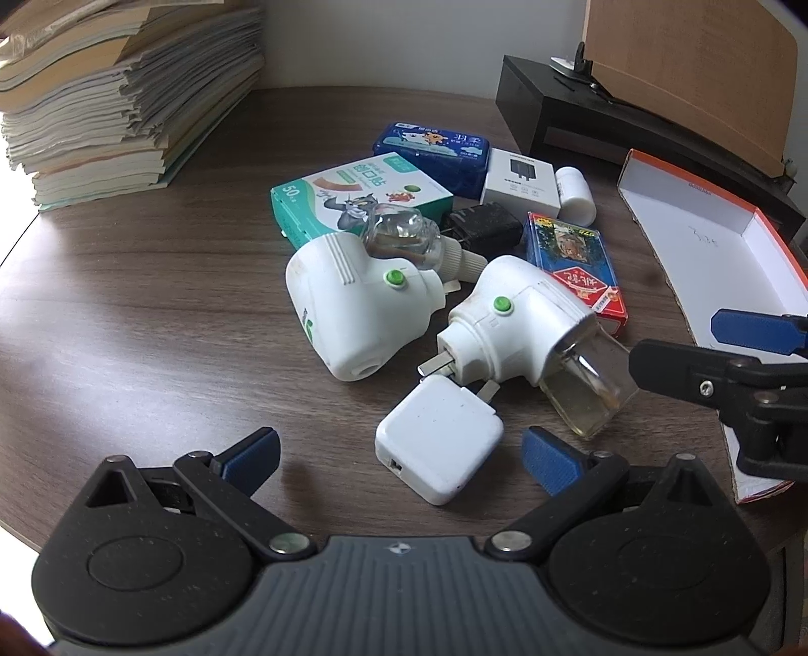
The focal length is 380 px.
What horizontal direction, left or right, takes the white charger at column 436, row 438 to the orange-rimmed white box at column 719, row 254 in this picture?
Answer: right
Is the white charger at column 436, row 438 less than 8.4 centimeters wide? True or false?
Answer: true
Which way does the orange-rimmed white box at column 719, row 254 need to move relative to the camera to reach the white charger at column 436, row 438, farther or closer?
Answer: closer
